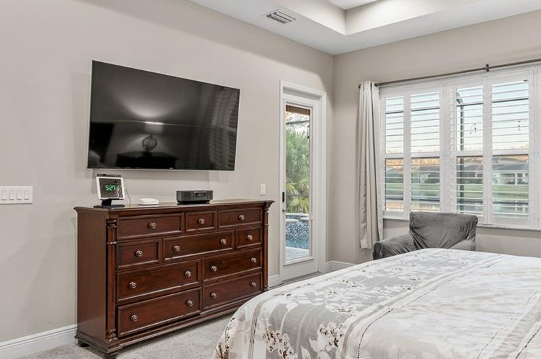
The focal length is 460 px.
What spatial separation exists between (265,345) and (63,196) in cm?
225

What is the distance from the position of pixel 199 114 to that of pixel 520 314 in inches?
125

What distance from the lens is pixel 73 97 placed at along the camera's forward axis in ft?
11.4

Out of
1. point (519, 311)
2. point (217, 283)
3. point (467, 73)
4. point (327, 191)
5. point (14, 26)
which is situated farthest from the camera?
point (327, 191)

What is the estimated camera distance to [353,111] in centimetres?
562

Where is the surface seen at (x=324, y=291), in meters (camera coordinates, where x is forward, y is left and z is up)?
(2.00, -0.24, -0.49)

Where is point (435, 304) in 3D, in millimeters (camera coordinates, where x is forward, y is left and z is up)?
(1805, -665, -495)

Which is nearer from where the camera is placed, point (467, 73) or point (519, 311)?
point (519, 311)

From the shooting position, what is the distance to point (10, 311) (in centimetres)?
318

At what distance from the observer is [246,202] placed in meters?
4.08

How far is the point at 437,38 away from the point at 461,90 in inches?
25.3

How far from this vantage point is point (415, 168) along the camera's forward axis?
5.08 m

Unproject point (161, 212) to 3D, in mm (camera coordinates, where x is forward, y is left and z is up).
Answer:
(3428, 772, -234)

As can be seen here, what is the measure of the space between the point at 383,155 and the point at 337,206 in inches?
34.9

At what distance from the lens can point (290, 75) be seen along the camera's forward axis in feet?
17.2

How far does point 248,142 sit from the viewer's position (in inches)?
189

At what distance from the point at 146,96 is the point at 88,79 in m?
0.43

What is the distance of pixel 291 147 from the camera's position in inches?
212

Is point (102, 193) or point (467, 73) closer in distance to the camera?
point (102, 193)

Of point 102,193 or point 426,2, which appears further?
point 426,2

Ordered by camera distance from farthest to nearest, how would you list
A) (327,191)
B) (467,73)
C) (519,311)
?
(327,191) → (467,73) → (519,311)

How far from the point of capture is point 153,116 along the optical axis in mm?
3849

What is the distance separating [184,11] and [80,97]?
1.31 meters
